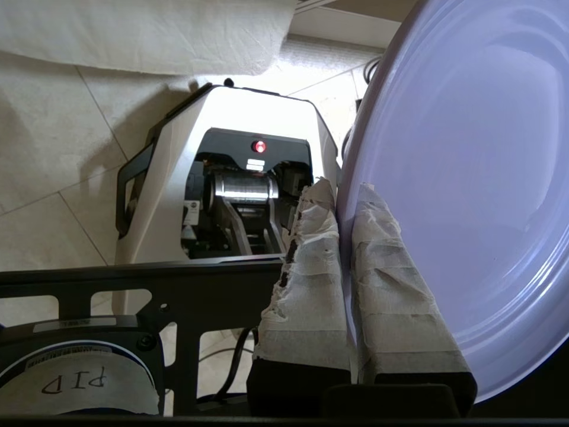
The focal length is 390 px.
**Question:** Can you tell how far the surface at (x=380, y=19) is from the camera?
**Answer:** Measured from the camera, the surface at (x=380, y=19) is 744 millimetres away.

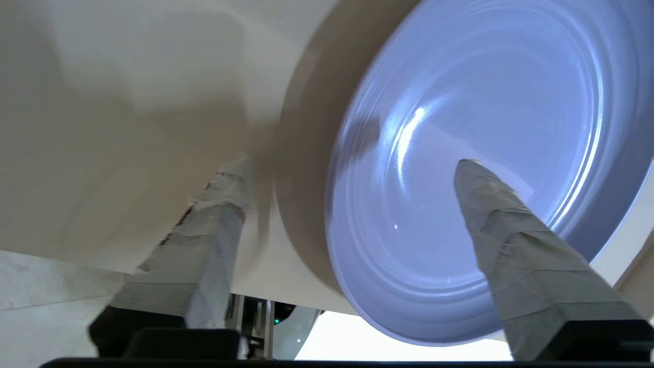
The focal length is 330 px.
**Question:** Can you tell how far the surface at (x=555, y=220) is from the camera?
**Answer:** Measured from the camera, the surface at (x=555, y=220) is 202 millimetres away.

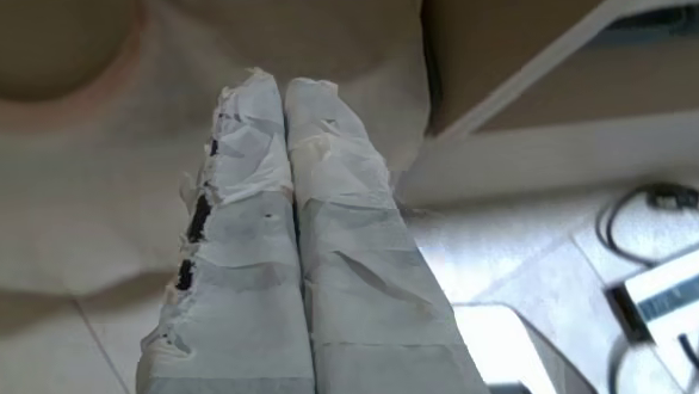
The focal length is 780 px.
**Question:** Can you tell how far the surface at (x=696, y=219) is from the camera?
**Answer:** Measured from the camera, the surface at (x=696, y=219) is 1361 millimetres away.

